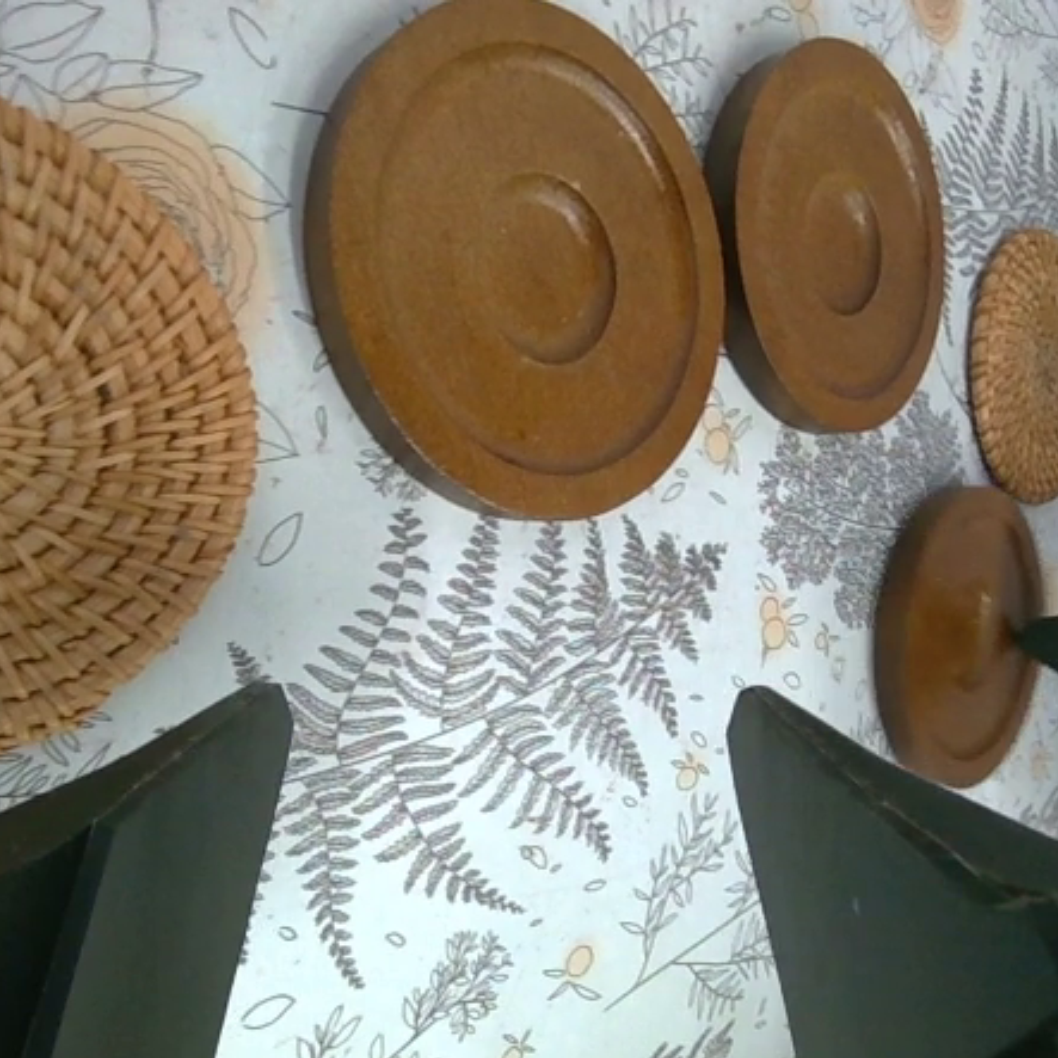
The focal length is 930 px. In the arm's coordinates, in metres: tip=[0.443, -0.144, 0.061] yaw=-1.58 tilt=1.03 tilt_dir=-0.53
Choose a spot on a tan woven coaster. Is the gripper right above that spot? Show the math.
Tan woven coaster: pixel (10, 435)
Where the gripper would land: (351, 671)
Error right in the image ≈ -0.062 m
Error up in the image ≈ 0.041 m
Image right, in the arm's axes = (cos(yaw), sin(yaw)) = (cos(-1.58), sin(-1.58)) = (-0.009, -1.000)
Image up, in the arm's axes = (-sin(yaw), cos(yaw)) = (1.000, -0.009)
Move = error right * image right + error up * image up = -0.062 * (-0.009, -1.000) + 0.041 * (1.000, -0.009) = (0.042, 0.062) m
Goal = tip + move = (0.443, -0.144) + (0.042, 0.062) = (0.485, -0.082) m
Length of the move = sqrt(0.042^2 + 0.062^2) = 0.075 m
Lined up (within 0.02 m)? 0.075 >= 0.02, so no
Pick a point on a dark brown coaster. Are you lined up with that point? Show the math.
Dark brown coaster: pixel (956, 674)
Where the gripper would land: (351, 671)
Error right in the image ≈ 0.232 m
Error up in the image ≈ -0.020 m
Image right, in the arm's axes = (cos(yaw), sin(yaw)) = (cos(-1.58), sin(-1.58)) = (-0.009, -1.000)
Image up, in the arm's axes = (-sin(yaw), cos(yaw)) = (1.000, -0.009)
Move = error right * image right + error up * image up = 0.232 * (-0.009, -1.000) + (-0.020) * (1.000, -0.009) = (-0.022, -0.232) m
Goal = tip + move = (0.443, -0.144) + (-0.022, -0.232) = (0.421, -0.376) m
Length of the move = sqrt((-0.022)^2 + (-0.232)^2) = 0.233 m
Lined up (within 0.02 m)? 0.233 >= 0.02, so no
